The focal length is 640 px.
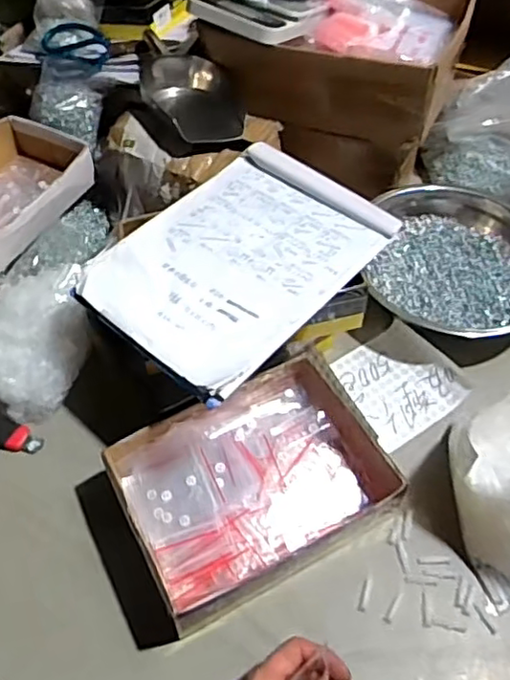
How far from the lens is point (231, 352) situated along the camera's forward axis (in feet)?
2.006

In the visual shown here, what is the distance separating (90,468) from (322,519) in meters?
0.253

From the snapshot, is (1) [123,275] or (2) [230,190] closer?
(1) [123,275]

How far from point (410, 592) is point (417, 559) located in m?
0.035

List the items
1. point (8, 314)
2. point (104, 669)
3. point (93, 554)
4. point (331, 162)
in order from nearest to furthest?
1. point (104, 669)
2. point (93, 554)
3. point (8, 314)
4. point (331, 162)

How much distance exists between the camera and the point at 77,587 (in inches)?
25.12

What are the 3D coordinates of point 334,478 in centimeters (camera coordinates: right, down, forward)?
(7.8, 13.8, 68.0)

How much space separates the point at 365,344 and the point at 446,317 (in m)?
0.104

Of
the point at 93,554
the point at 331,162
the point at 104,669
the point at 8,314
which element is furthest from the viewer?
the point at 331,162

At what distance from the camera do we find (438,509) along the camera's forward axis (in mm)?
695

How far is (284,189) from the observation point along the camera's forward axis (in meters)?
0.736

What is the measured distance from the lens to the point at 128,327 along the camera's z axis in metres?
0.622

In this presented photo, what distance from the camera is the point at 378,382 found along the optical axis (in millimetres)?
785

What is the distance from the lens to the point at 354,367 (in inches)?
31.41

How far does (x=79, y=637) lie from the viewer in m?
0.612

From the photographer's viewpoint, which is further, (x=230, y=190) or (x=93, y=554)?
(x=230, y=190)

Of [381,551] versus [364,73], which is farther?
[364,73]

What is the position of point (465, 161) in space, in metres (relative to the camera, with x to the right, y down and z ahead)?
(0.301, -0.260, 0.935)

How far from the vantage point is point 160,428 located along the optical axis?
666mm

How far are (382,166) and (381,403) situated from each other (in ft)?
1.101

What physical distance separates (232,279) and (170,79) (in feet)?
1.197

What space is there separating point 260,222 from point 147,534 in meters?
0.347

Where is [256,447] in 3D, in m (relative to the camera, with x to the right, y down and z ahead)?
(0.000, 0.109, 0.681)
